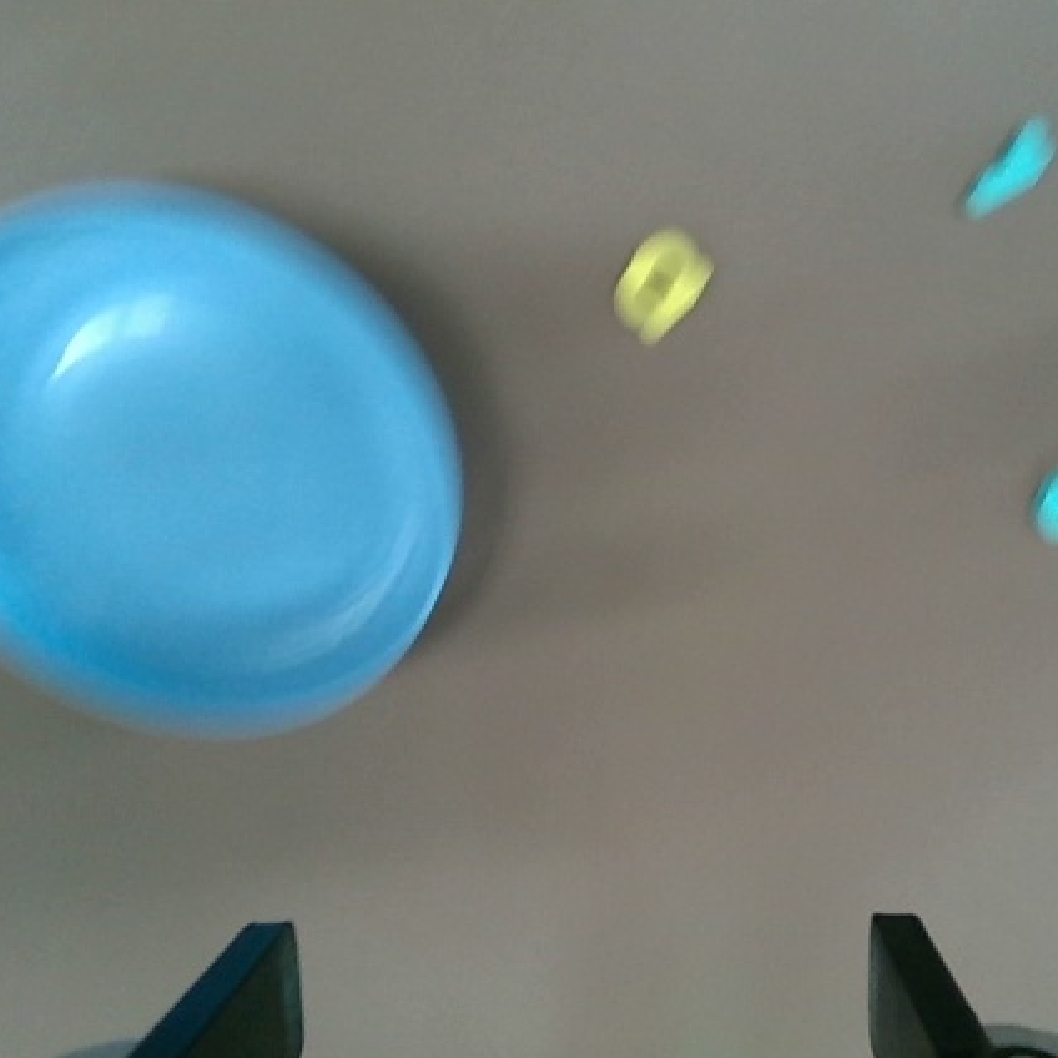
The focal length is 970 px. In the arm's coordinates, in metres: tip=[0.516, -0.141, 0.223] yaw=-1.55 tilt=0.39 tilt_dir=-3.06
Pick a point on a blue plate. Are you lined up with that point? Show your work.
Blue plate: at (170, 465)
Going straight down, the gripper lands at: (605, 461)
Offset right in the picture: about -0.161 m
Offset up in the picture: about 0.006 m
Picture right, in the arm's axes = (cos(yaw), sin(yaw)) = (cos(-1.55), sin(-1.55)) = (0.021, -1.000)
Picture up, in the arm's axes = (-sin(yaw), cos(yaw)) = (1.000, 0.021)
Move = offset right * picture right + offset up * picture up = -0.161 * (0.021, -1.000) + 0.006 * (1.000, 0.021) = (0.003, 0.161) m
New position = tip + move = (0.516, -0.141) + (0.003, 0.161) = (0.519, 0.020) m
Distance to move = sqrt(0.003^2 + 0.161^2) = 0.161 m
Lined up (within 0.02 m)? 0.161 >= 0.02, so no
